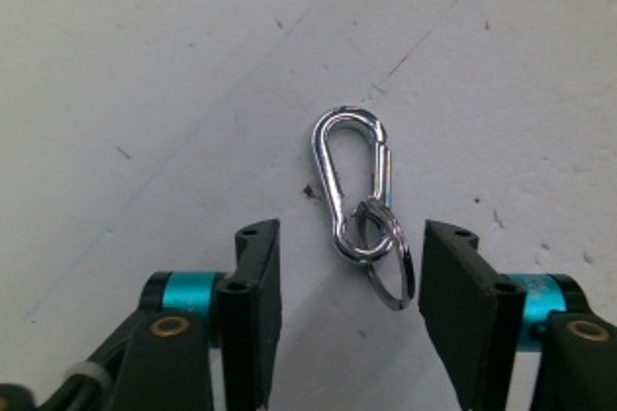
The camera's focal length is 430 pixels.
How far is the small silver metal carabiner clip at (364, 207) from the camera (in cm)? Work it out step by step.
Physical size ≈ 6.0 cm
Edge pixels: (341, 109), (387, 303)
Apparent size = sqrt((387 - 341)^2 + (303 - 109)^2) = 199 px
Depth = focal length * physical size / apparent size = 430 * 6.0 / 199 = 13.0 cm
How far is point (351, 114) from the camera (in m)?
0.13
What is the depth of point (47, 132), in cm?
12.5
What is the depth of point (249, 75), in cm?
13.4
